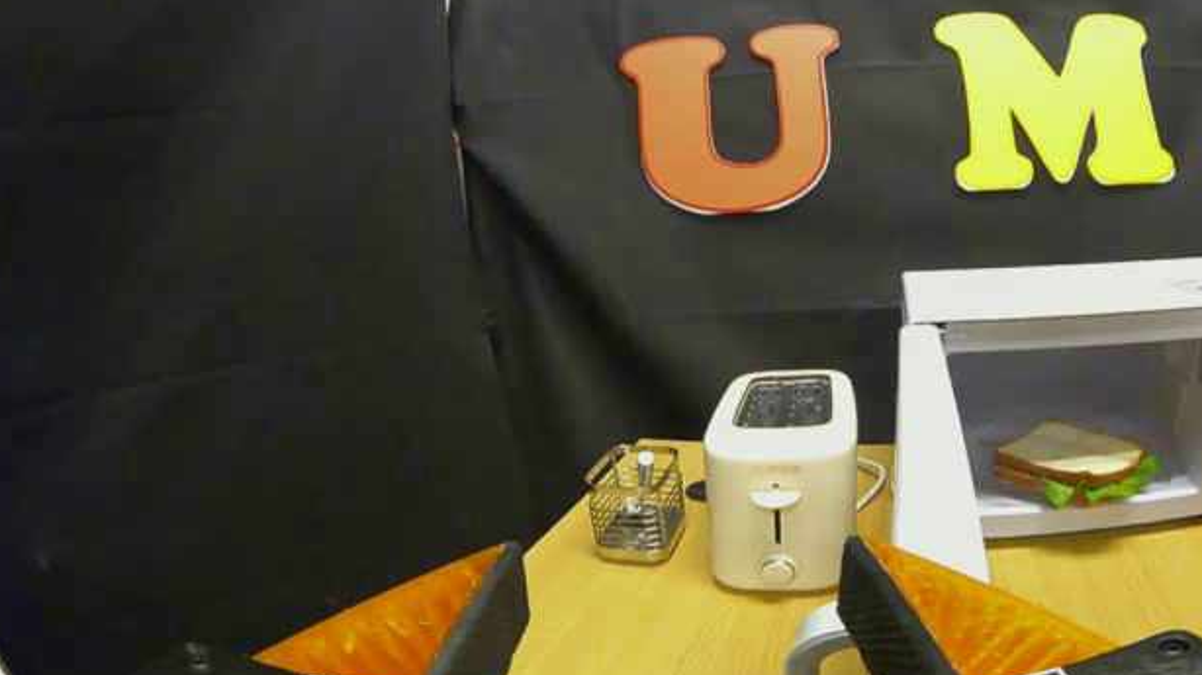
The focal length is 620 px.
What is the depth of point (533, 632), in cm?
40.2
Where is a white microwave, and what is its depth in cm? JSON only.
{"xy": [1112, 308], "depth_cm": 39.0}
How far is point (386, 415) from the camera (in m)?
0.714
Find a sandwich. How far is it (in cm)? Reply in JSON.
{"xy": [1069, 464], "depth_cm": 44.9}
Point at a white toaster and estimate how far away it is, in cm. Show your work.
Pixel: (780, 476)
Opposite edges: (703, 482), (858, 482)
Apparent size = 858 - 703 = 155 px
Actual size ≈ 11.2 cm
Distance = focal length · actual size / apparent size = 620 · 11.2 / 155 = 44.8 cm
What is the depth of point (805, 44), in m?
0.779
